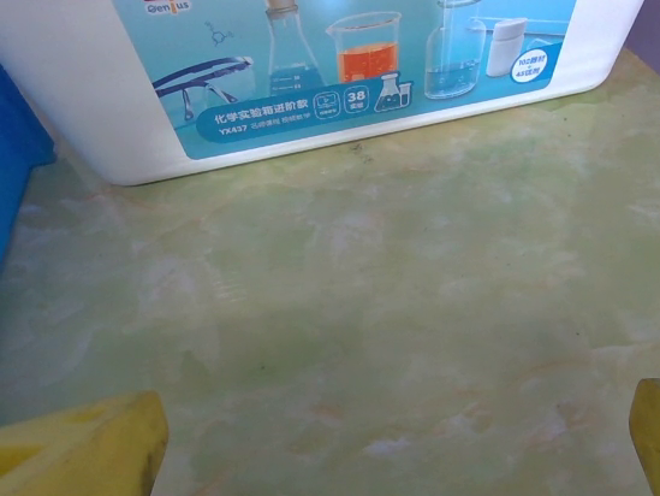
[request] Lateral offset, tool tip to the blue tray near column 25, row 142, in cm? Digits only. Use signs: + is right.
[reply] -17.9
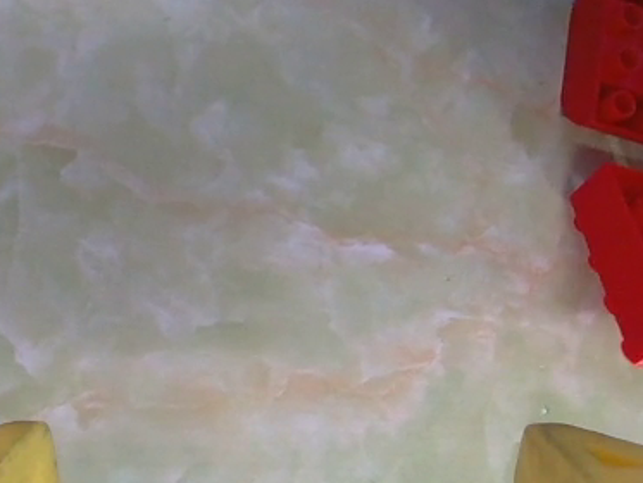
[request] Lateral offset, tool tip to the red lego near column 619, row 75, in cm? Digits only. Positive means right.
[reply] +11.1
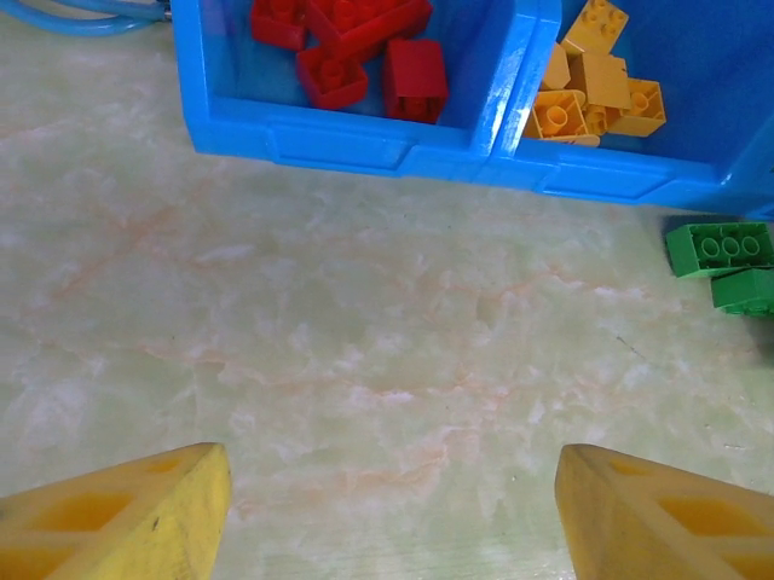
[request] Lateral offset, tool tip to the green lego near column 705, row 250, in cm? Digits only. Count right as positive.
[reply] +20.7
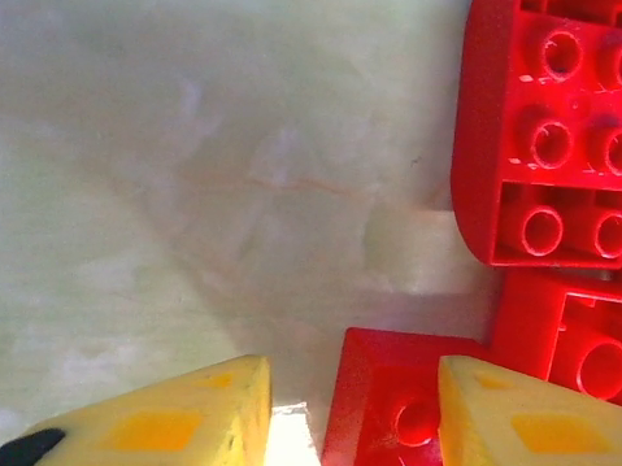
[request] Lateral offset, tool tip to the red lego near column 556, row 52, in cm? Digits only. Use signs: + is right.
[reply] +3.7
